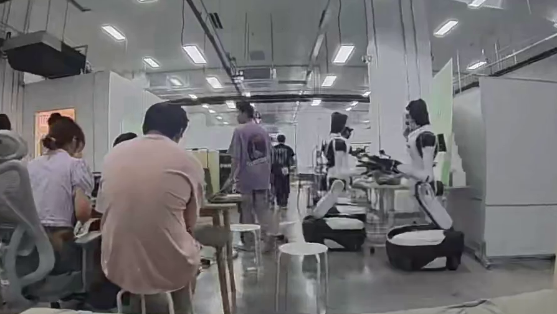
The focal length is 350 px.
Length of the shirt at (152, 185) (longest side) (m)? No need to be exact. 0.7
